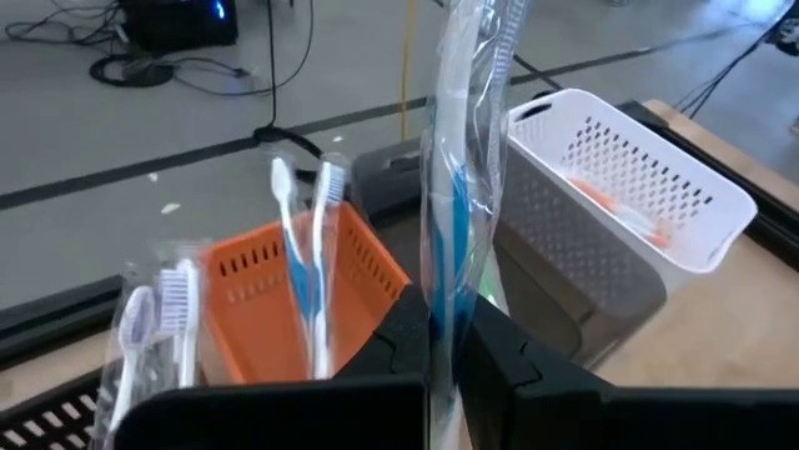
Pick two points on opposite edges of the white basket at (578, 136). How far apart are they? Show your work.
True size ≈ 20.6 cm
Edges: (550, 96), (723, 257)
Size in pixels = √((723 - 550)² + (257 - 96)²) = 236 px
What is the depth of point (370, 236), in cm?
27.1
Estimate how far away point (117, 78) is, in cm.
178.9
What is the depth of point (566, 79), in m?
2.563
